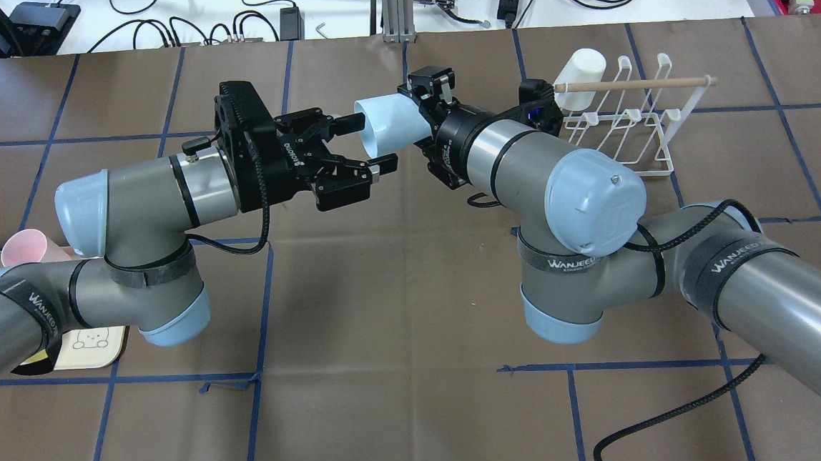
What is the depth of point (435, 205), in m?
0.905
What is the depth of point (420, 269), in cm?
85.6
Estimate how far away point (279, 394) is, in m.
0.781
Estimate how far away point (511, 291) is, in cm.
83.2
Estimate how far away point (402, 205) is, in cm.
90.7
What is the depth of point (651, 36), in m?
1.039
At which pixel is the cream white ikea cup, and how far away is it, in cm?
(586, 65), 81.6 cm
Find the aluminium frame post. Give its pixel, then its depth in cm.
(399, 28), 103.6 cm
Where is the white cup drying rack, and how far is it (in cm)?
(659, 136), 92.6 cm
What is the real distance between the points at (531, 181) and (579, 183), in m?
0.044
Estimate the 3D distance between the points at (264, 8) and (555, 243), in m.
1.119
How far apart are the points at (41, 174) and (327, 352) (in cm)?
69.0
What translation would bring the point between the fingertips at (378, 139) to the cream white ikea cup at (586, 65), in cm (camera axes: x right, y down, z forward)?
33.0, -16.9, 23.3
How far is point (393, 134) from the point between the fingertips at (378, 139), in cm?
2.0
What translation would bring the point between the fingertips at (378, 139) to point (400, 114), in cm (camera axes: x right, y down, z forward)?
2.6, -3.1, 0.5
